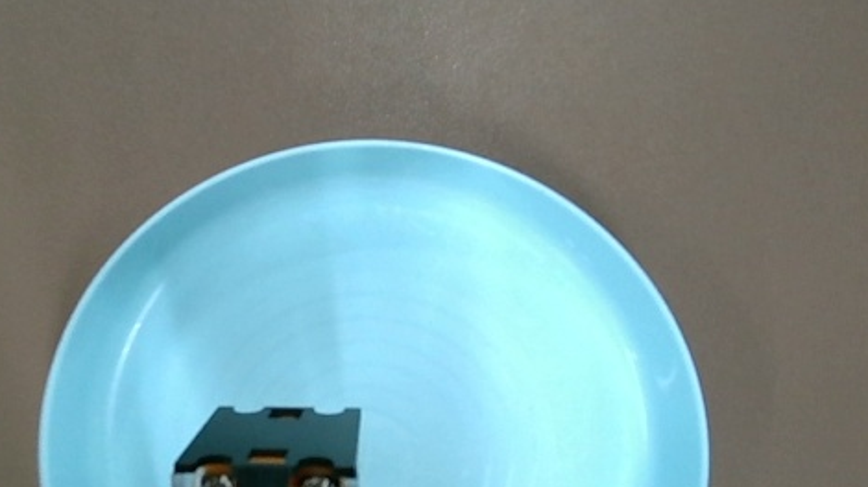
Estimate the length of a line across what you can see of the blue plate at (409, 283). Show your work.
True span ~ 17.7 cm
Opposite edges: (56, 354), (704, 426)
Span in pixels = sqrt((704 - 56)**2 + (426 - 354)**2) = 652 px
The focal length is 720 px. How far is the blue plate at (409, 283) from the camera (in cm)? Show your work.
Distance from the camera = focal length * true span / span in pixels = 720 * 17.7 / 652 = 19.5 cm
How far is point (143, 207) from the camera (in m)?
0.21
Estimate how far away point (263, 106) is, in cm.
20.0
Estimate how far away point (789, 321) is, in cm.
20.5
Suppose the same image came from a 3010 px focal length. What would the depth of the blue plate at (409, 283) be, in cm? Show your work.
Distance from the camera = focal length * true span / span in pixels = 3010 * 17.7 / 652 = 81.7 cm
